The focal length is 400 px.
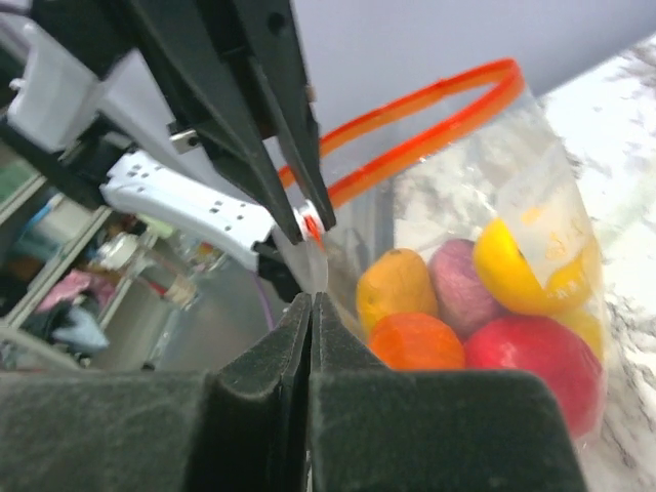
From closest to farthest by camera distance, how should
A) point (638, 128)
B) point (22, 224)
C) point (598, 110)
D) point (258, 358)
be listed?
point (258, 358) < point (638, 128) < point (598, 110) < point (22, 224)

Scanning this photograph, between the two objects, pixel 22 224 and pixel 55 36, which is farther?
pixel 22 224

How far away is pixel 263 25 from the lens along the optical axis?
6.11 inches

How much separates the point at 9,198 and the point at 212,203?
1971 millimetres

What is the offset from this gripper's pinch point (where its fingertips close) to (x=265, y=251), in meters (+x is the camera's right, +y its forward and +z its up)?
(-0.064, 0.287, 0.016)

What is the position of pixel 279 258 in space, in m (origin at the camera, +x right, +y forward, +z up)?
(-0.055, 0.434, -0.011)

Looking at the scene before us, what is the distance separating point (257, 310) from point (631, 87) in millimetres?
586

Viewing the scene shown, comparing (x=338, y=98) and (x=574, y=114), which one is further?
(x=338, y=98)

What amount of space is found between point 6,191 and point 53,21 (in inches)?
82.94

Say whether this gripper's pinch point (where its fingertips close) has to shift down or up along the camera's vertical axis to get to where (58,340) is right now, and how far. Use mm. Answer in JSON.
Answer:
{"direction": "down", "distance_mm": 391}

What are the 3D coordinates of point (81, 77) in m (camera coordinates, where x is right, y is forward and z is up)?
(-0.191, 0.305, 0.131)

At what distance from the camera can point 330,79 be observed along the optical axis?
2.033 feet

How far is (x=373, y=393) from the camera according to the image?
3.3 cm

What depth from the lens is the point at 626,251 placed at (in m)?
0.34

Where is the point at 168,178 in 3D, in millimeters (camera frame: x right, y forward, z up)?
(-187, 463, 80)

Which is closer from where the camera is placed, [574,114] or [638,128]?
[638,128]

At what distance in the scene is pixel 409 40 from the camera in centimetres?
56.7

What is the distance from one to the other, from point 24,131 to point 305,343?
1.504 ft

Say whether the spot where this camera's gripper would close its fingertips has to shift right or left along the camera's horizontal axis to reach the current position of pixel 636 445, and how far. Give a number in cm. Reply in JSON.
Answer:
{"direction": "right", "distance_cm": 20.3}

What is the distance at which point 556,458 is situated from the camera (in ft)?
0.10

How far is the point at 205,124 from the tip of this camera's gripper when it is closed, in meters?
0.10

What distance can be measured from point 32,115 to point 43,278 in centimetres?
185.4

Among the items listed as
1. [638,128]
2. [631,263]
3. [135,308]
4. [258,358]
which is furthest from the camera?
[135,308]

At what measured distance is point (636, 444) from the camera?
0.843 feet

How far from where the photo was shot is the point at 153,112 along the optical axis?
0.64 meters

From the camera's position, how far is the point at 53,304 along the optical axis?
5.905 feet

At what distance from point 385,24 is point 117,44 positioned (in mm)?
416
